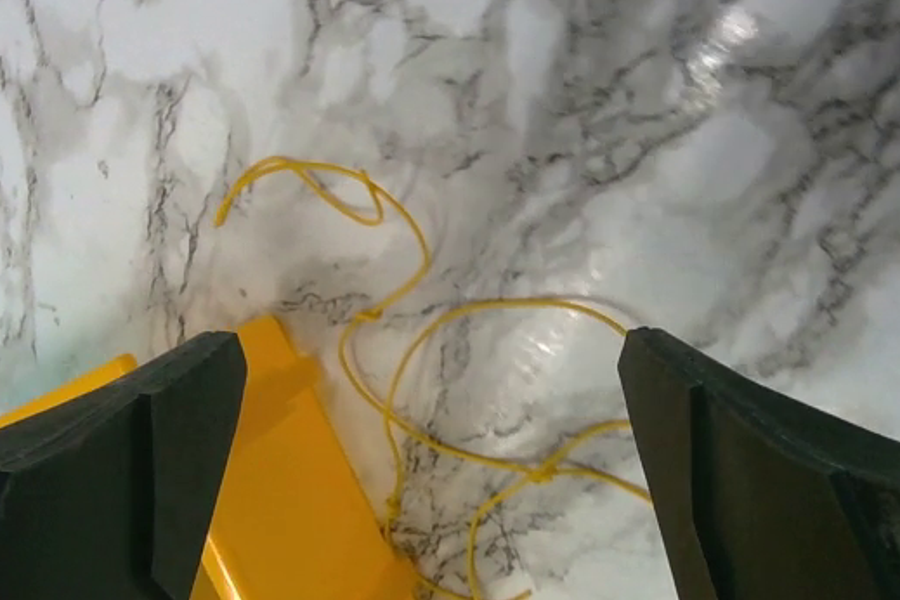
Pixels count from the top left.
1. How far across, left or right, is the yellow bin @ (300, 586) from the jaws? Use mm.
Left by 45 mm.
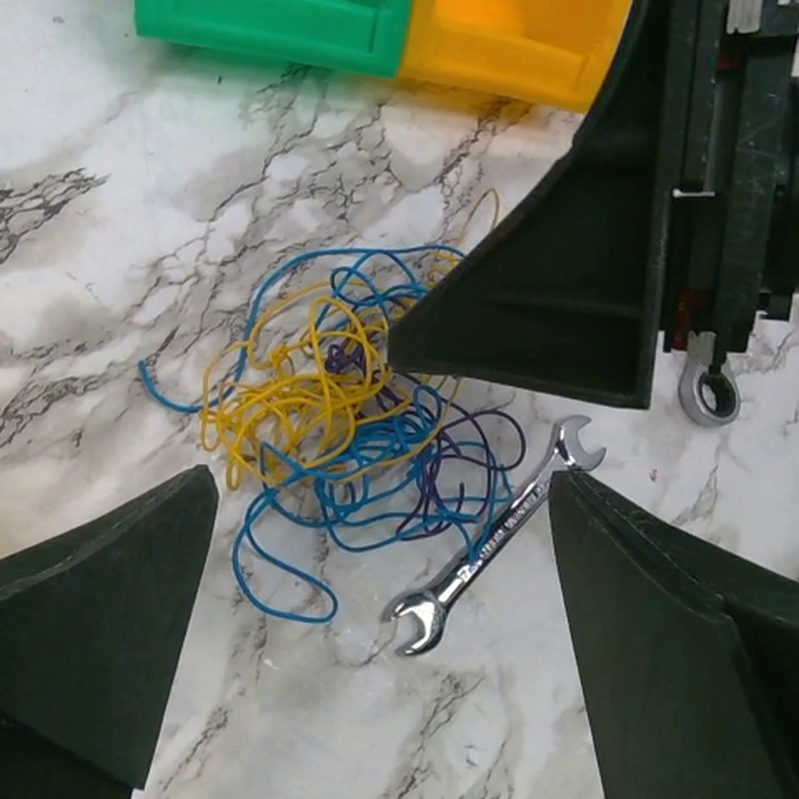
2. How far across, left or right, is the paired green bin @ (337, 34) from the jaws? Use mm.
Left by 29 mm.
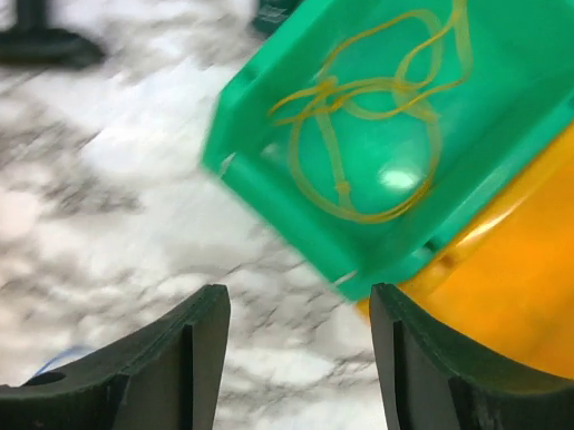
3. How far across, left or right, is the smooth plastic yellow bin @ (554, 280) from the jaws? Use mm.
Right by 156 mm.
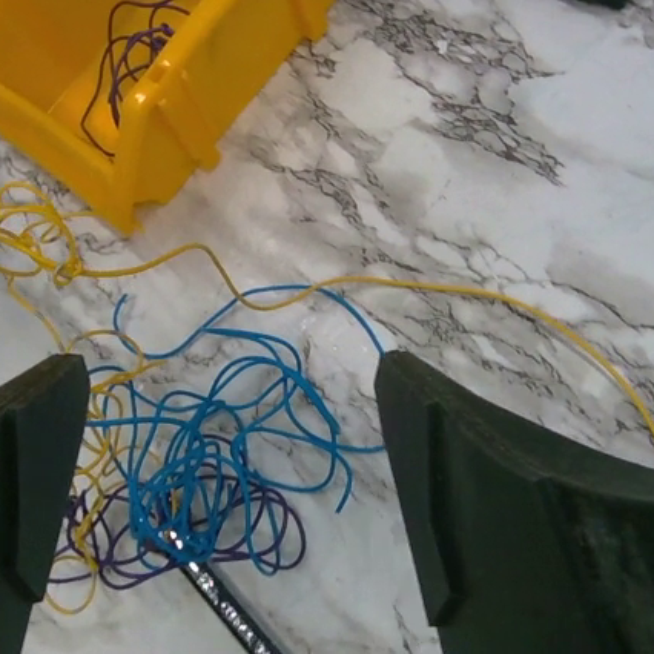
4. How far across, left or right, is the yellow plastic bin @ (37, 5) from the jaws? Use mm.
Left by 100 mm.
